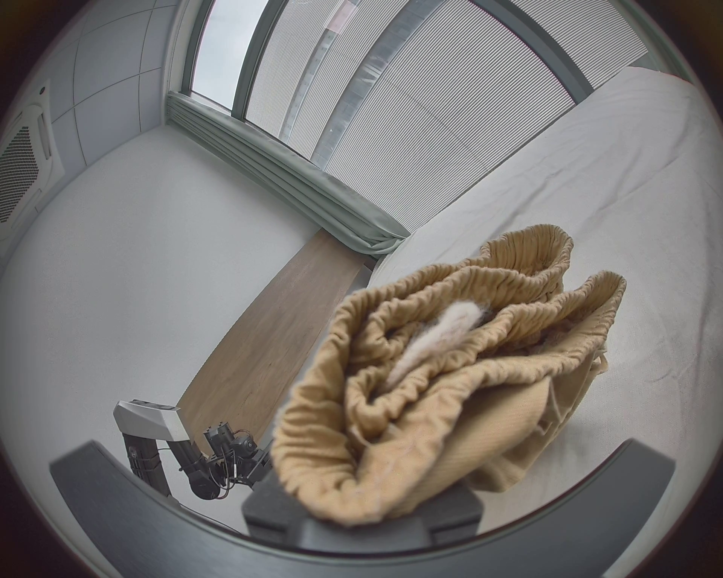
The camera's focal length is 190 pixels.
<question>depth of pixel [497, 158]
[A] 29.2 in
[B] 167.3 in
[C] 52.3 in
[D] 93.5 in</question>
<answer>A</answer>
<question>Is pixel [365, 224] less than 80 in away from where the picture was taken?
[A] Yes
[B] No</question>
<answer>A</answer>
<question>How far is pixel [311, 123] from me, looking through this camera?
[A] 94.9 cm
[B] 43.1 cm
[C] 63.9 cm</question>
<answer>A</answer>
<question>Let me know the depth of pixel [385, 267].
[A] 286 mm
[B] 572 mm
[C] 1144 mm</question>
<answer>C</answer>
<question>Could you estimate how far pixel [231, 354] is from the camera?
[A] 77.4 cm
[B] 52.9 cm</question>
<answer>A</answer>
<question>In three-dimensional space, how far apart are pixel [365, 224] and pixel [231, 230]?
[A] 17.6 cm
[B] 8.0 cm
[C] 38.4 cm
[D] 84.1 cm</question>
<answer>D</answer>
